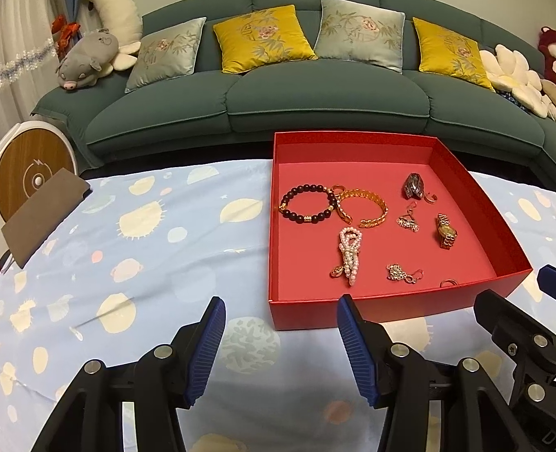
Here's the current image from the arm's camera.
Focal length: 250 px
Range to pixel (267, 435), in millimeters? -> It's about 129 mm away.
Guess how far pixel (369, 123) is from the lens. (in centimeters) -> 75.6 cm, roughly.
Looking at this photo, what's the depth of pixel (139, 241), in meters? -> 0.269 m from the camera.
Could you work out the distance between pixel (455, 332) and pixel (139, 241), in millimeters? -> approx 341 mm
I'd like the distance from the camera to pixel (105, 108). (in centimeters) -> Close to 93.4 cm.
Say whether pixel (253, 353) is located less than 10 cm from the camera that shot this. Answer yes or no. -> No
